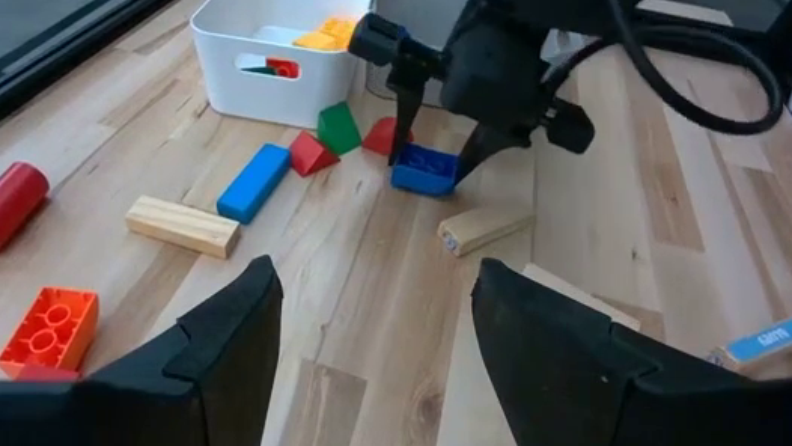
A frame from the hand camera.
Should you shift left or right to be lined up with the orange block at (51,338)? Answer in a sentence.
The lateral correction needed for the orange block at (51,338) is to the left.

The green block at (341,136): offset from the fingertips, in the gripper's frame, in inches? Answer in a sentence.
Go 0.1 inches to the left, 1.4 inches down and 12.4 inches forward.

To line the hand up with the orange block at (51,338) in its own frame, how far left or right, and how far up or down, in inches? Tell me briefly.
Move 6.3 inches to the left and 4.1 inches down.

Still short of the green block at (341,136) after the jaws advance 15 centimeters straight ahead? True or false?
True.

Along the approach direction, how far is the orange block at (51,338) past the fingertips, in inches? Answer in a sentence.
In the gripper's forward direction, the gap from the tips to the orange block at (51,338) measures 4.9 inches.

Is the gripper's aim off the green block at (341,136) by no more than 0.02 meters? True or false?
False.

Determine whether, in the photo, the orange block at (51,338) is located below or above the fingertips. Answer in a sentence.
In the photo, the orange block at (51,338) is below the fingertips.

